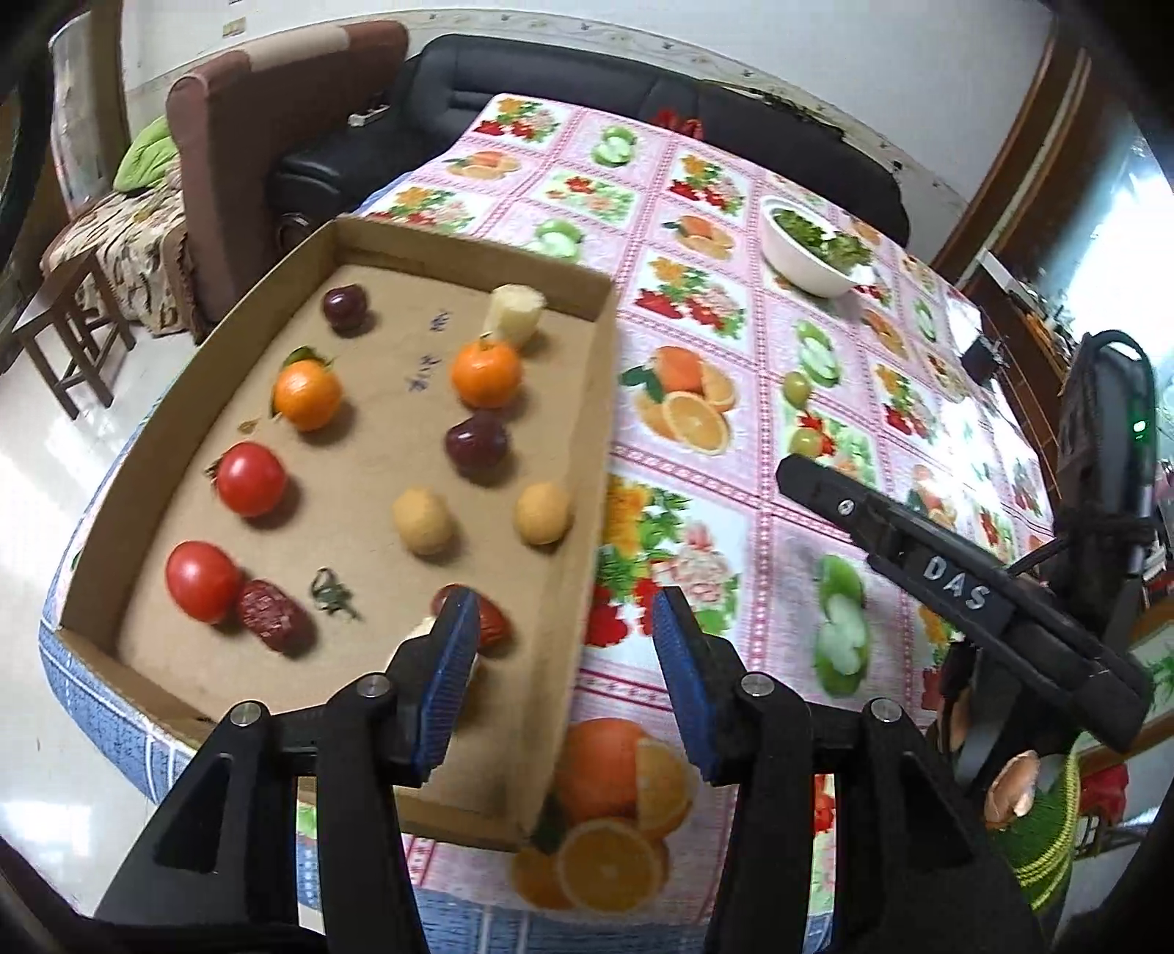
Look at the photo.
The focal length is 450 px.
Should a person facing the camera turn left to look at the small round green grape-like fruit at column 797, row 385? Answer in JSON.
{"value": "yes"}
If this photo were rotated 180 degrees, would the pale yellowish round fruit at column 544, row 505 end up to the right or left of the small round green grape-like fruit at column 797, row 385? Answer in JSON.
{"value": "right"}
If the camera moved only as far as the small round green grape-like fruit at column 797, row 385 is away, would it still fall short of the pale yellowish round fruit at column 544, row 505? Answer in JSON.
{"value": "no"}
